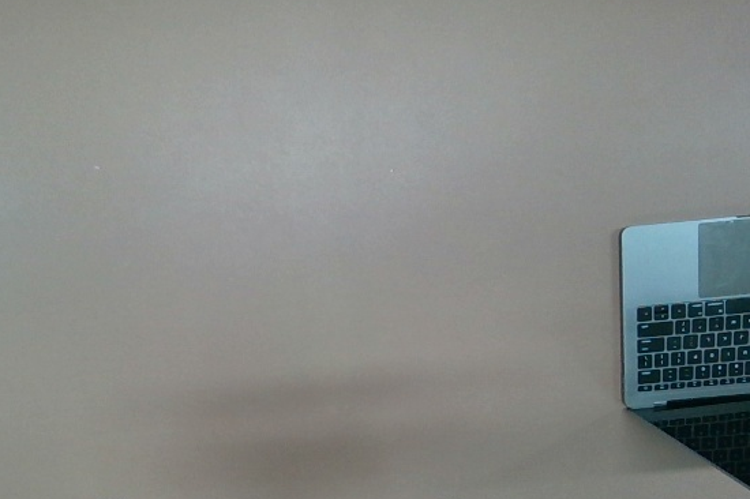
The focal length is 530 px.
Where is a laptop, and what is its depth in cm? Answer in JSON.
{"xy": [685, 271], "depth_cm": 58.9}
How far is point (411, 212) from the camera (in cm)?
59.0
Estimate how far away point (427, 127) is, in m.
0.58
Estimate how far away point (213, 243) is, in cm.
59.8
